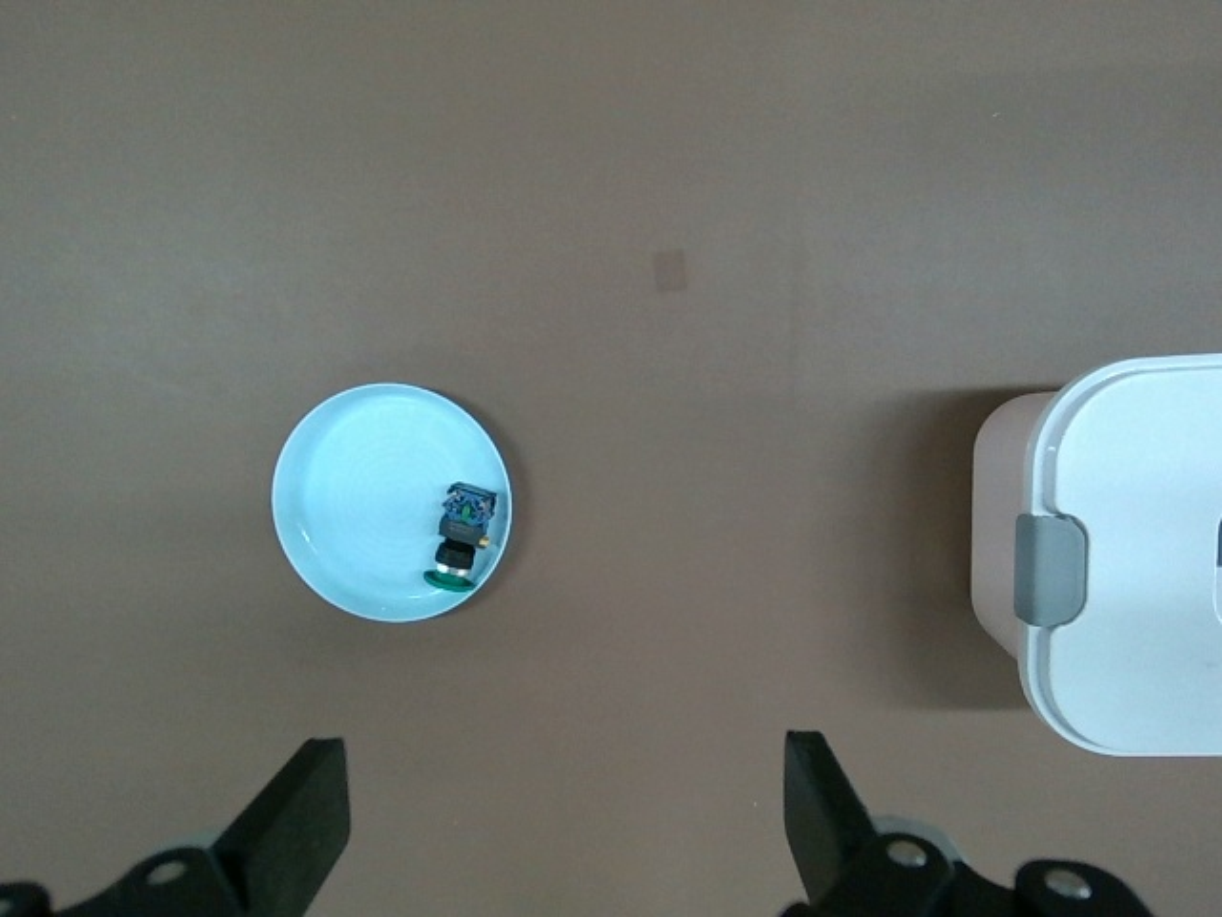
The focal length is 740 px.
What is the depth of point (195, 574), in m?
0.592
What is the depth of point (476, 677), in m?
0.598
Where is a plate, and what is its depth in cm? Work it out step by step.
Position in the image: (367, 467)
Edge pixels: (272, 503), (510, 503)
Span in the image = 510 - 272 = 238 px
Real span ≈ 18.3 cm
Depth = focal length · real span / span in the image = 740 · 18.3 / 238 = 56.9 cm
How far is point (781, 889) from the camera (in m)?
0.615
